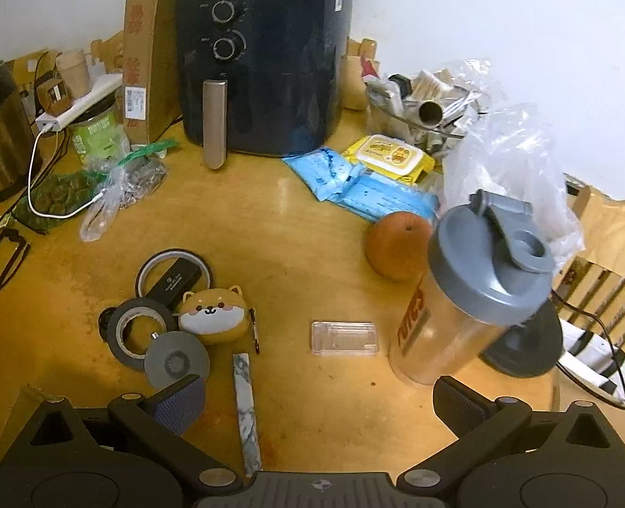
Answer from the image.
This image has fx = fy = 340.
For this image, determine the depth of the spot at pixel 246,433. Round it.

27 cm

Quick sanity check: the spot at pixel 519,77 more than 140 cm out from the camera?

nope

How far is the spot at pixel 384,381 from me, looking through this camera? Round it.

32 cm

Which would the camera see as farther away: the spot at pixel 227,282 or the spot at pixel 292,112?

the spot at pixel 292,112

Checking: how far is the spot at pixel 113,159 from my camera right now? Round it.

50 cm

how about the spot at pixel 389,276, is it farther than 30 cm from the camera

yep

